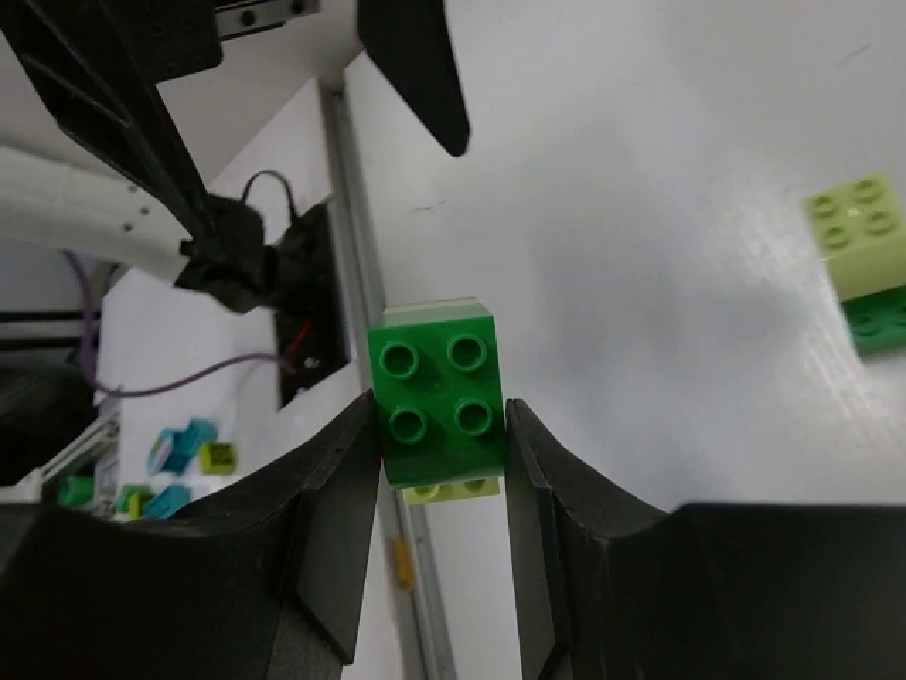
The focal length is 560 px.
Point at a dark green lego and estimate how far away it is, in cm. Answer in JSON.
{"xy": [435, 369], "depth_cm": 13.5}
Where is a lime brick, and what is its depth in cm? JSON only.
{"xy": [857, 220], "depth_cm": 23.8}
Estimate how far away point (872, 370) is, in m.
0.277
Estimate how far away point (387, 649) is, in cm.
41.7
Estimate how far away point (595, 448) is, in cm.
35.9
